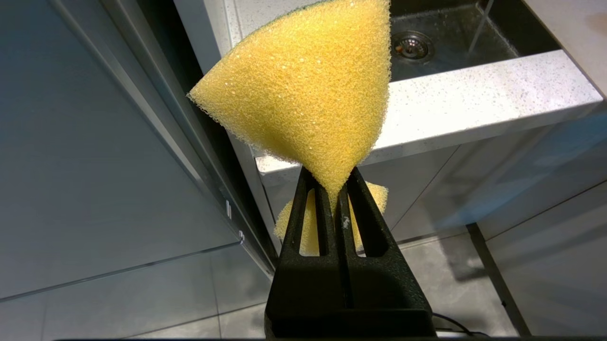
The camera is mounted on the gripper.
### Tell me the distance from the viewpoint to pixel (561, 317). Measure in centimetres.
81.2 cm

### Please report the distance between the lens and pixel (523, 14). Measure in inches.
20.9 in

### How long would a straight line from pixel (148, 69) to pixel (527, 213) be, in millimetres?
934 mm

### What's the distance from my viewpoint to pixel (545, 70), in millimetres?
442 mm

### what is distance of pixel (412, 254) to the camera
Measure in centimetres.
104.8 cm

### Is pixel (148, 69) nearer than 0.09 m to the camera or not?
no

